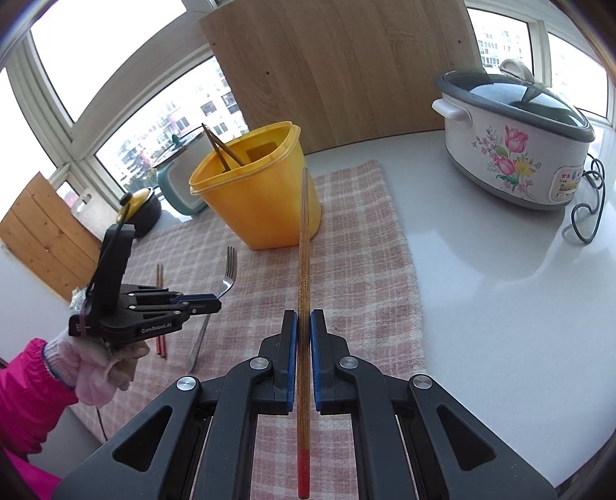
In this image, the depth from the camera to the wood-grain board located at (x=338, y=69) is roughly 35.2 centimetres.
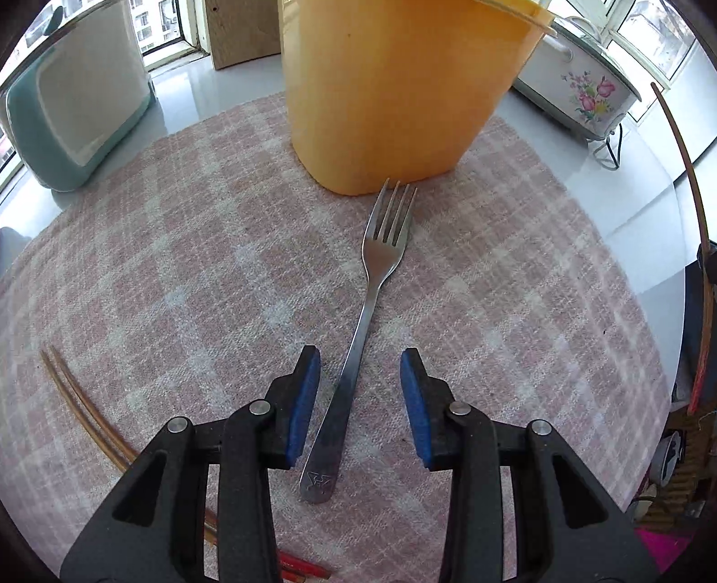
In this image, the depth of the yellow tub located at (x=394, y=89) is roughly 9.2 centimetres.
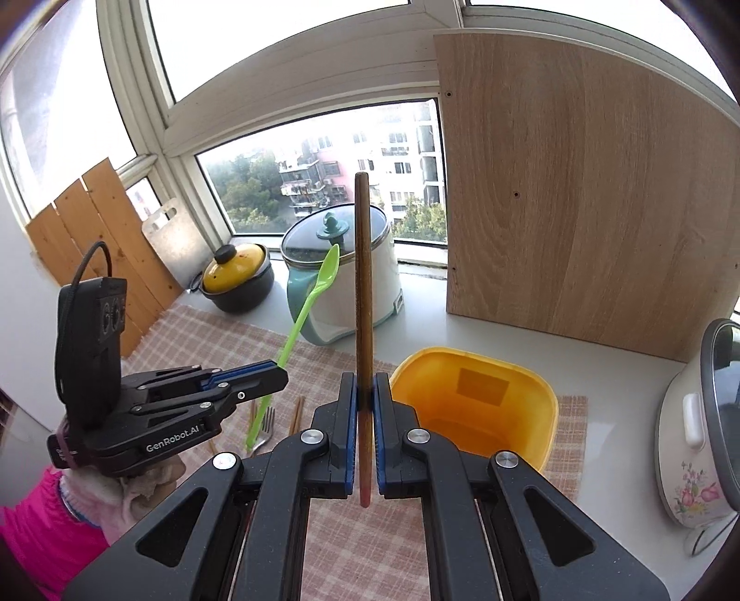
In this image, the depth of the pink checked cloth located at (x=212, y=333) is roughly 53.2 centimetres.
